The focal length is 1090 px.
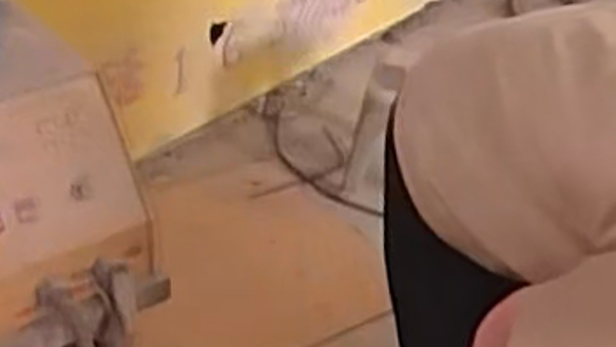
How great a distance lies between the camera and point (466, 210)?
4.396ft

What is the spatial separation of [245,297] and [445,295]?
1098 millimetres

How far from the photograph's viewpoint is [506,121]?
1276mm

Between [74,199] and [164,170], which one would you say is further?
[164,170]

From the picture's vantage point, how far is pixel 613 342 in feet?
3.397

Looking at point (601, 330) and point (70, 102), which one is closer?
point (601, 330)

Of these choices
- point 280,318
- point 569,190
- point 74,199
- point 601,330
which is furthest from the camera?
point 280,318

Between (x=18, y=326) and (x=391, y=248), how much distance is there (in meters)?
0.517

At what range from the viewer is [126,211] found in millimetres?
1469

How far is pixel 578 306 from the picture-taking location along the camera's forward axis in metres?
1.085

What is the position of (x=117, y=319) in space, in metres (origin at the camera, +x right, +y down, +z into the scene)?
(-0.258, 0.199, 1.469)

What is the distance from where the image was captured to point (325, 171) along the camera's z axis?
9.793 ft

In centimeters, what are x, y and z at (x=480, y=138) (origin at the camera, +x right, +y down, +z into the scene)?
(20.4, -4.1, 129.5)

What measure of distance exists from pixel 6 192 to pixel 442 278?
1.882 feet

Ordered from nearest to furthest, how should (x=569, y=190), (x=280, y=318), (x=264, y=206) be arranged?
(x=569, y=190), (x=280, y=318), (x=264, y=206)

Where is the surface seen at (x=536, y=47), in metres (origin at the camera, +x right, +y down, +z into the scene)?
(0.262, -0.144, 1.256)

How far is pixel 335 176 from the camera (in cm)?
294.2

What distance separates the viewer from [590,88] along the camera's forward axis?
1.213m

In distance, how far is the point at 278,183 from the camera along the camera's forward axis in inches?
116.57

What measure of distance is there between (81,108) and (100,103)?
0.030 metres

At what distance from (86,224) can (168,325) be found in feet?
3.185

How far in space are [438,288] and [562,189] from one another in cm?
27.5

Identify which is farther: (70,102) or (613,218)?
(70,102)
